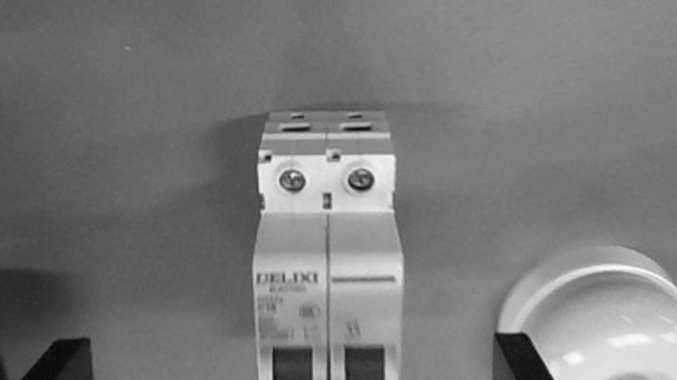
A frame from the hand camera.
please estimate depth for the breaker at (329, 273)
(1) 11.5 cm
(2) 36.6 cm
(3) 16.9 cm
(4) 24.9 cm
(3)
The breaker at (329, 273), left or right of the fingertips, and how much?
0.9 cm to the right
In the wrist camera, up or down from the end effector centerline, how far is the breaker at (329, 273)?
1.6 cm up
